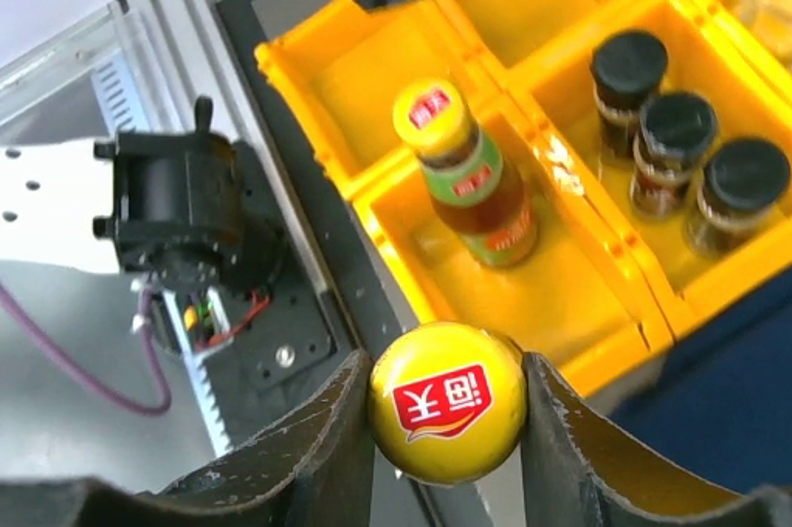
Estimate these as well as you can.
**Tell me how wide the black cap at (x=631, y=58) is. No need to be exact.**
4 centimeters

